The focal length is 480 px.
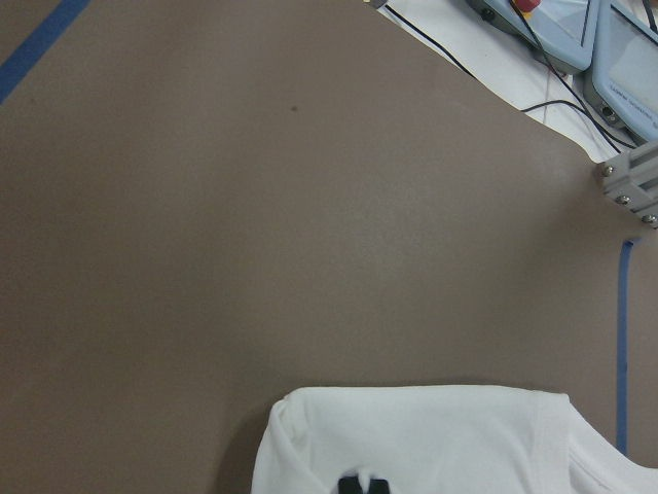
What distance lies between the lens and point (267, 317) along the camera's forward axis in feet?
0.75

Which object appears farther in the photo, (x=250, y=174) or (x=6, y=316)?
(x=250, y=174)

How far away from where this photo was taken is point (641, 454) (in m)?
0.31

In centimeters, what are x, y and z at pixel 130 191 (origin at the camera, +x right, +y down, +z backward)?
(-9.1, -2.6, -21.8)

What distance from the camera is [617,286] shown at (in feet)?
1.17

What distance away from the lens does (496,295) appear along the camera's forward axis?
0.30 m

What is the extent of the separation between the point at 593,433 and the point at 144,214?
0.935 ft

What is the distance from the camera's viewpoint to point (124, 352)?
0.20 m

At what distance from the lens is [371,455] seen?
0.23 m

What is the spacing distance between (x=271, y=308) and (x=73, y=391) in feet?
0.29

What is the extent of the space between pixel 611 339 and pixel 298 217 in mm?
241

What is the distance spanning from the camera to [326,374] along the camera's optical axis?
231 millimetres

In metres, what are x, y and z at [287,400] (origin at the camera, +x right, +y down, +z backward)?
(-0.019, 0.068, -0.216)

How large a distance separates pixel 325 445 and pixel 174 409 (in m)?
0.07

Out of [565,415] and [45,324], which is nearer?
[45,324]

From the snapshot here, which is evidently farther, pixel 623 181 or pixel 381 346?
pixel 623 181

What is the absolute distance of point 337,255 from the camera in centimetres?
25.6

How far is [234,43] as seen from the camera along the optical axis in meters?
0.27

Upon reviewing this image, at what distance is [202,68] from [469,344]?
0.21 metres

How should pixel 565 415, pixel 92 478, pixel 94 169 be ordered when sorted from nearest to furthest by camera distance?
pixel 92 478, pixel 94 169, pixel 565 415

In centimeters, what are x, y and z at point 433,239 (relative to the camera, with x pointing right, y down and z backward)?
(6.3, -0.6, -29.0)

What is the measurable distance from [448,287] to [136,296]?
172 millimetres

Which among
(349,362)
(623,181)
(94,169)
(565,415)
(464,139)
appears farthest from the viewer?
(623,181)
